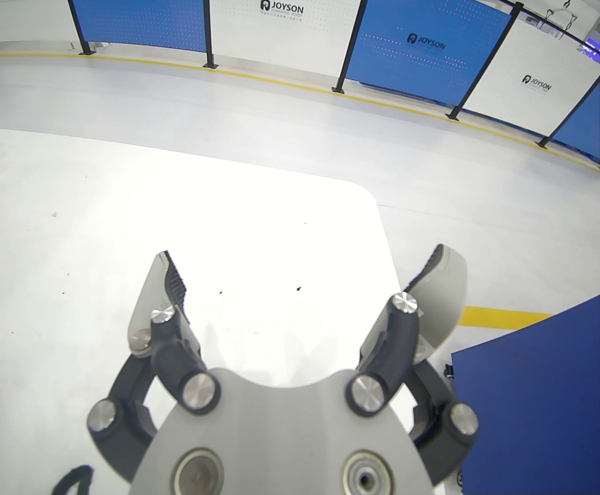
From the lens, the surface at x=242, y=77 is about 224.7 cm away.
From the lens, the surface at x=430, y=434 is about 6.3 cm away.
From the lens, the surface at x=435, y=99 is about 237.3 cm away.
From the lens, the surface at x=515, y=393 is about 59.4 cm away.
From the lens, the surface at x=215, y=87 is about 201.1 cm away.
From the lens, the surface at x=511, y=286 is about 116.9 cm away.
